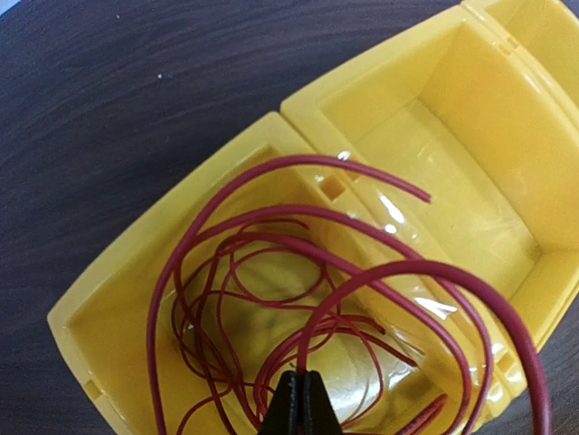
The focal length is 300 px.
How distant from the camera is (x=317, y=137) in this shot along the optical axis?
0.098 metres

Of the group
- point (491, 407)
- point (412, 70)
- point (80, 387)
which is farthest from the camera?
point (80, 387)

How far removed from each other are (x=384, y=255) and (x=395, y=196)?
0.063 ft

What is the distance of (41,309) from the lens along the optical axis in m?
0.161

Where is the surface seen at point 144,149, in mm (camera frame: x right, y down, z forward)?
(-102, -51, 182)

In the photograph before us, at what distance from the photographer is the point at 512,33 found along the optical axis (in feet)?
0.572

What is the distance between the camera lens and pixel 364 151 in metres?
0.179

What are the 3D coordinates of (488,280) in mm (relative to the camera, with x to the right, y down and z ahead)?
(121, 34, 166)

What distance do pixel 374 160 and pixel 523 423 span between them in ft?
0.728

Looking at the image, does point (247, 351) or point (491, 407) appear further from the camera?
point (247, 351)

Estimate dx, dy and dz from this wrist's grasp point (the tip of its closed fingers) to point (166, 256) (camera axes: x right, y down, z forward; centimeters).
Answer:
(-4.9, -4.2, 1.3)

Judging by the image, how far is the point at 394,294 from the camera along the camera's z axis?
3.49 inches

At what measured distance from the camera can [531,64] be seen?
108 mm

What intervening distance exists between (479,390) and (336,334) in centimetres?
8.8

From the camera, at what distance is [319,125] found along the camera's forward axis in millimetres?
99

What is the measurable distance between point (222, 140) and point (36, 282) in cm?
17.3

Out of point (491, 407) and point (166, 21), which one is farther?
point (166, 21)

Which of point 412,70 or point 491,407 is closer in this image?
point 491,407

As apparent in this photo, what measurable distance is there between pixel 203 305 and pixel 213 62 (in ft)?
0.546

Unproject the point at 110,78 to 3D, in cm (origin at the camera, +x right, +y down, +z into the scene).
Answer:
(-14.9, -11.9, 19.3)

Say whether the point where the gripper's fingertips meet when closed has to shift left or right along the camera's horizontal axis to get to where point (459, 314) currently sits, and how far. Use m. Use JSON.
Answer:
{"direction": "right", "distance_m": 0.052}

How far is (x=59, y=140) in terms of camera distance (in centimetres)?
18.4

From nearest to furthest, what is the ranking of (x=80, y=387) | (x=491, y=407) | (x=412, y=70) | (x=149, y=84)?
(x=491, y=407)
(x=412, y=70)
(x=80, y=387)
(x=149, y=84)

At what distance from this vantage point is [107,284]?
3.59 inches

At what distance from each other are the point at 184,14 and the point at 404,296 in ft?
0.876

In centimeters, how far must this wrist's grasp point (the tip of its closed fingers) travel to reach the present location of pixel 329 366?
7.1

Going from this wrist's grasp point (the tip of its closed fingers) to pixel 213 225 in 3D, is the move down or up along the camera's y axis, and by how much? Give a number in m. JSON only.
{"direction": "up", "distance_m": 0.054}
